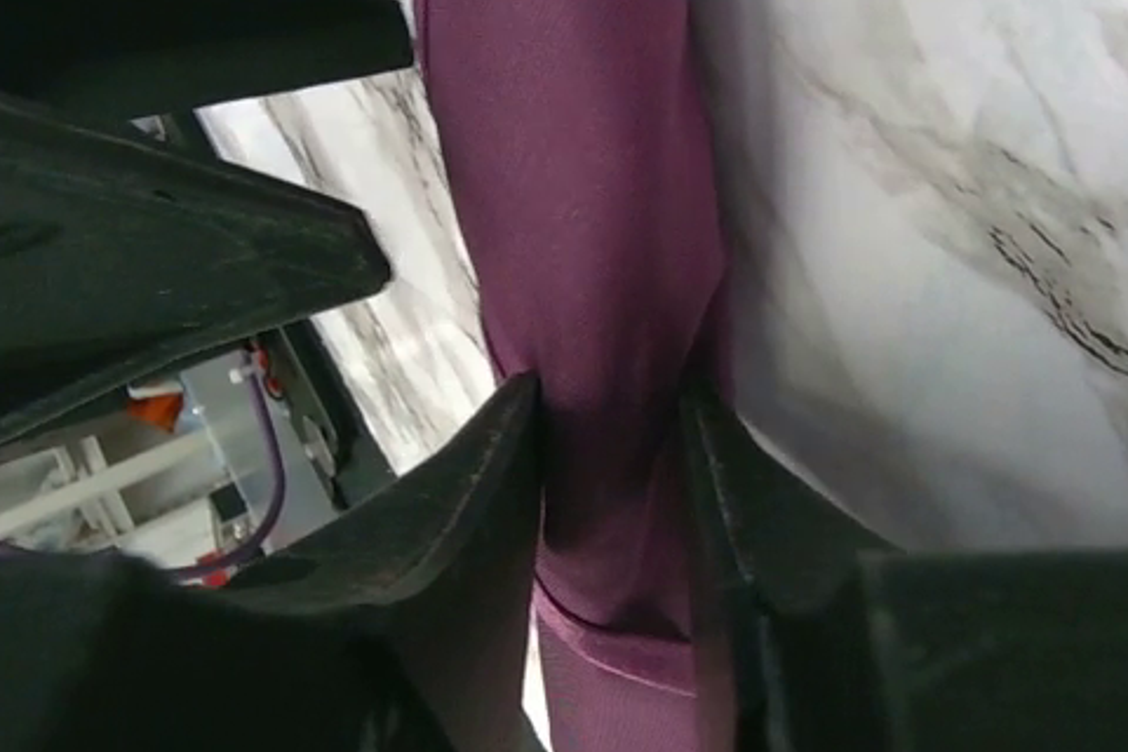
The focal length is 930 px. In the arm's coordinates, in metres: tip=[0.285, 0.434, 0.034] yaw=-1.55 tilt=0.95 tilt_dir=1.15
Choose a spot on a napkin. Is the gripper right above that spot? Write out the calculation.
Napkin: at (574, 52)
Going straight down, the gripper lands at: (685, 357)
Offset right in the image ≈ 0.007 m, ignoring height (the point only appears left of the landing spot because of the viewpoint)
Offset up in the image ≈ 0.059 m
Image right, in the arm's axes = (cos(yaw), sin(yaw)) = (cos(-1.55), sin(-1.55)) = (0.021, -1.000)
Image up, in the arm's axes = (-sin(yaw), cos(yaw)) = (1.000, 0.021)
Move = offset right × image right + offset up × image up = 0.007 × (0.021, -1.000) + 0.059 × (1.000, 0.021) = (0.059, -0.006) m
New position = tip + move = (0.285, 0.434) + (0.059, -0.006) = (0.344, 0.428) m
Length of the move = √(0.059² + (-0.006)²) = 0.059 m
Lined up (within 0.02 m)? 0.059 ≥ 0.02, so no
